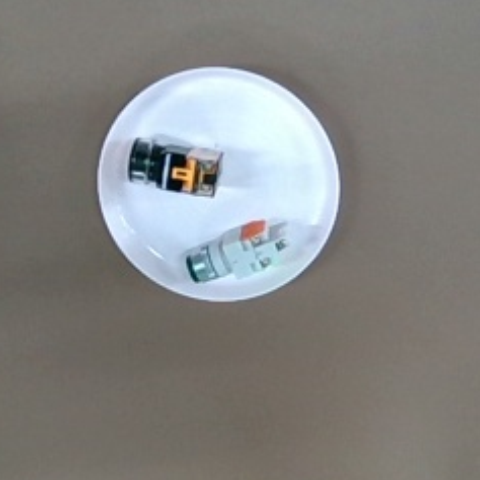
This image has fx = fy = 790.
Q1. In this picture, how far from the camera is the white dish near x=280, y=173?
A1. The white dish near x=280, y=173 sits about 23.9 inches away.

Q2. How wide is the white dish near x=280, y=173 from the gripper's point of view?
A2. Just about 7.1 inches.

